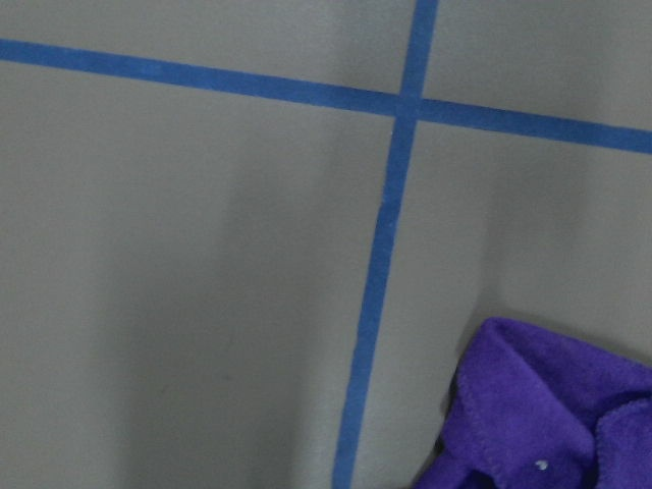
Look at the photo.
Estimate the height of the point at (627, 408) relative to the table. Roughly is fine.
15 millimeters

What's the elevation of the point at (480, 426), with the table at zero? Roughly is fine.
24 millimeters

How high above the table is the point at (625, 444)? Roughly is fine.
18 millimeters

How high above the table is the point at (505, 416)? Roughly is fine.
23 millimeters

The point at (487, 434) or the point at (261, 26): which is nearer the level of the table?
the point at (261, 26)

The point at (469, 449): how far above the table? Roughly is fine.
22 millimeters

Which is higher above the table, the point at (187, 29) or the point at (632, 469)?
the point at (632, 469)

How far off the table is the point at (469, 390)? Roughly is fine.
20 millimeters

